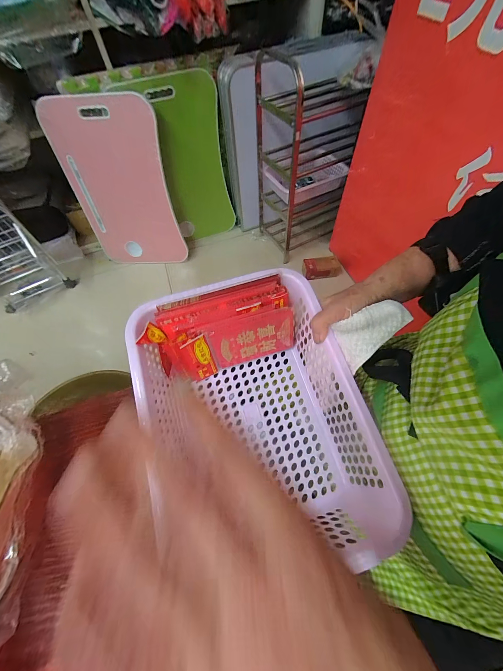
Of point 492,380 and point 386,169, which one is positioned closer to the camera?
point 492,380

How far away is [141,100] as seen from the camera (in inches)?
33.83

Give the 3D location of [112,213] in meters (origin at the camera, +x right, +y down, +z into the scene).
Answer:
(-0.616, -0.541, 1.138)

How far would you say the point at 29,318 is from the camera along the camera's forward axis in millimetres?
1190

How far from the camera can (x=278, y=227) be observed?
1270 mm

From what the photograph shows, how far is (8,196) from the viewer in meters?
1.135

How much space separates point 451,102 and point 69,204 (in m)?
1.515

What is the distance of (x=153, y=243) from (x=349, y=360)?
1.233 m

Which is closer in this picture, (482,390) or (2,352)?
(482,390)

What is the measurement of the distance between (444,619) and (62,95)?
150.6 centimetres

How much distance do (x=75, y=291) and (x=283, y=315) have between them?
1.281 m

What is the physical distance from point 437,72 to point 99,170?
1139 millimetres

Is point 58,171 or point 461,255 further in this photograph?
point 58,171

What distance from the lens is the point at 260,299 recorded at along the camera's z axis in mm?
347

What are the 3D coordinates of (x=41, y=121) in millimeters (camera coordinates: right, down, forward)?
(-714, -728, 875)

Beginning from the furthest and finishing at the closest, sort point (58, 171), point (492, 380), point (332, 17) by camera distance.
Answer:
1. point (58, 171)
2. point (332, 17)
3. point (492, 380)

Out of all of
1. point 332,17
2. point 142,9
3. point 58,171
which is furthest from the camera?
point 58,171

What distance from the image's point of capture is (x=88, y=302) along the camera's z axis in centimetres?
129.5

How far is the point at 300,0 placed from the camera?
0.900 metres

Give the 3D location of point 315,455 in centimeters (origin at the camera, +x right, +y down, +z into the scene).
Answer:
(8.8, 16.5, 35.3)

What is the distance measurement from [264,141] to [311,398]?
97.9cm

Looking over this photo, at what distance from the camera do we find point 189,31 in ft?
2.518

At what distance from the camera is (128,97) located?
852mm
